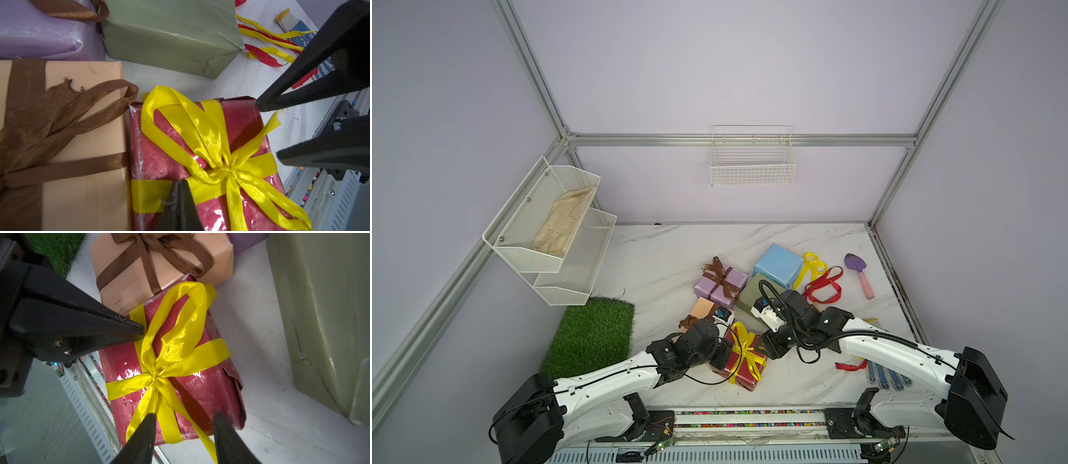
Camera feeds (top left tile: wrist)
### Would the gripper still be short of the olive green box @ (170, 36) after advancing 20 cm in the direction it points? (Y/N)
N

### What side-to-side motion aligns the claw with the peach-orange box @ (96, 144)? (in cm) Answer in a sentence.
Taken left-right from the claw, the peach-orange box @ (96, 144) is located 6.4 cm to the left.

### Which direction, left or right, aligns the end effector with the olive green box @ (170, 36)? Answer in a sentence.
With respect to the fingers, the olive green box @ (170, 36) is located on the left.

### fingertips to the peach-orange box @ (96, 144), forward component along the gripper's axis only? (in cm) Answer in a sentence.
Looking down the gripper's axis, the fingertips are behind the peach-orange box @ (96, 144) by 1.5 cm.

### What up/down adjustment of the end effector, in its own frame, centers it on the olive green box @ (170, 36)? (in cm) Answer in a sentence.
Measured in the wrist cam image, the olive green box @ (170, 36)'s vertical distance from the end effector's aim line is 9.5 cm up.

